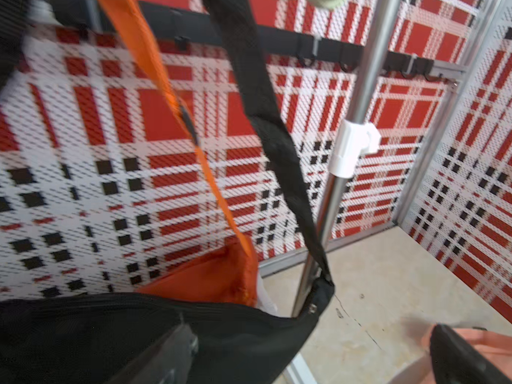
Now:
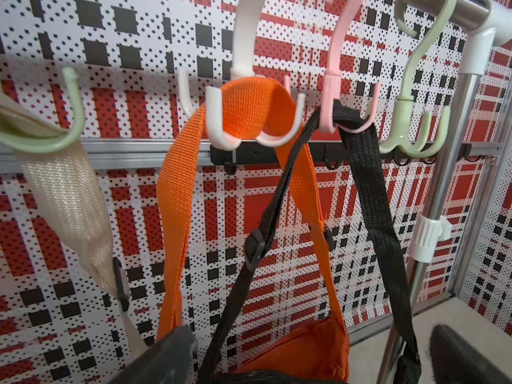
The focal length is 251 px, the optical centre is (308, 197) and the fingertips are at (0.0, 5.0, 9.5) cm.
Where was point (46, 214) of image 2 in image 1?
out of view
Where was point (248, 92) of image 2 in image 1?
out of view
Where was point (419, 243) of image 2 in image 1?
[338, 154]
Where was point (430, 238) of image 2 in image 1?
[349, 146]
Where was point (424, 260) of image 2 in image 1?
[342, 175]
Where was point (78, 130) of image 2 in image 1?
out of view
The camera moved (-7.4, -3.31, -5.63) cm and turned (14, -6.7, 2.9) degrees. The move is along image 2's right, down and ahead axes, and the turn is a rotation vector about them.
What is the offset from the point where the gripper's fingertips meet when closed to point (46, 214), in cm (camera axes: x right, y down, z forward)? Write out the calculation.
Same point in image 1: out of view, so can't triangulate
Estimated depth ≈ 15.0 cm
Right of the camera = (x − centre x) × depth / focal length = (46 − 308) × 15.0 / 251 = -15.7 cm
Down from the camera = (y − centre y) × depth / focal length = (214 − 197) × 15.0 / 251 = 1.0 cm
Offset = (right, down, depth) − fingertips = (-15.7, 1.0, 15.0) − (0.0, 5.0, 9.5) = (-15.7, -4.0, 5.5) cm
Would closing now pinch that exact spot? no
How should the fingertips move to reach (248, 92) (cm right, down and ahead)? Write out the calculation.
Same point in image 1: out of view, so can't triangulate
Estimated depth ≈ 14.4 cm
Right of the camera ≈ -3.5 cm
Down from the camera ≈ -5.7 cm
Offset = (right, down, depth) − fingertips = (-3.5, -5.7, 14.4) − (0.0, 5.0, 9.5) = (-3.5, -10.7, 4.9) cm
Would closing now pinch that exact spot? no
